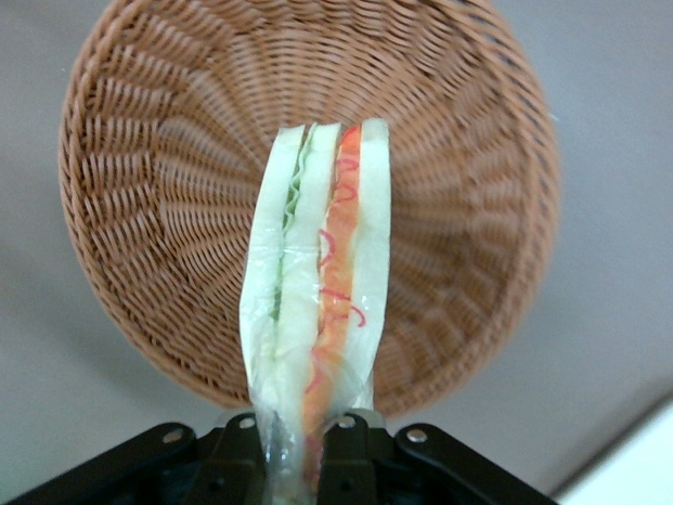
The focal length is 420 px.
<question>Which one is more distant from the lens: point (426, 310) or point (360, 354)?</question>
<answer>point (426, 310)</answer>
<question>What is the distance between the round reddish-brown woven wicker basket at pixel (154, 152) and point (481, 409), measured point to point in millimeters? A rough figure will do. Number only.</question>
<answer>305</answer>
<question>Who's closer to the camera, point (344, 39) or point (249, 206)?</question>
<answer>point (344, 39)</answer>
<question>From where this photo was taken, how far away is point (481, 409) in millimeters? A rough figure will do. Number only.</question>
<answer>320</answer>
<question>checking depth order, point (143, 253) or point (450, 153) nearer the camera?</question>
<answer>point (450, 153)</answer>
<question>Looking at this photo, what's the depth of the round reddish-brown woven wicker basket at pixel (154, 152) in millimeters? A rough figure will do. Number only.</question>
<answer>291</answer>
